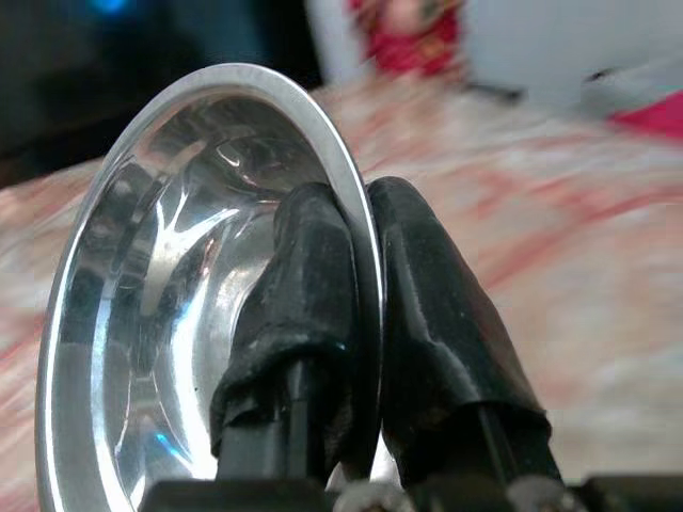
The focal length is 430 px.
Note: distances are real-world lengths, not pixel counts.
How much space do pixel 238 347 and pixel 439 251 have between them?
3.5cm

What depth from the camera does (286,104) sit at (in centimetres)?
9.3

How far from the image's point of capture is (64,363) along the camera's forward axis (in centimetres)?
15.7

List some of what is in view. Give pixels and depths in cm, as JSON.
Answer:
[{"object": "steel bowl", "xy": [160, 299], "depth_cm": 16.2}]

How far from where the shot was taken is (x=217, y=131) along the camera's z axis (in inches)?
5.29

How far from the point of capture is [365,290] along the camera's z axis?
6.8 cm

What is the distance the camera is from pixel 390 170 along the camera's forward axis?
482 millimetres

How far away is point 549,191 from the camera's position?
0.370 m

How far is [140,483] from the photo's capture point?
0.452 feet

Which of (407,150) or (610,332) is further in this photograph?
(407,150)

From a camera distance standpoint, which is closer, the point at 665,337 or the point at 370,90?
the point at 665,337

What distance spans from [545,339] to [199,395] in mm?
189

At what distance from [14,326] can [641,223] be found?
0.520m

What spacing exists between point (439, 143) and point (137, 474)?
470mm

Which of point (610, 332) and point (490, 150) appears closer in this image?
point (610, 332)

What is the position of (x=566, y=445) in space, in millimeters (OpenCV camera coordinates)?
(102, 90, 190)

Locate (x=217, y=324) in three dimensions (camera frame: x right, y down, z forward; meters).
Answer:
(-0.044, 0.028, 0.152)

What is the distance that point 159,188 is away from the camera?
0.507ft
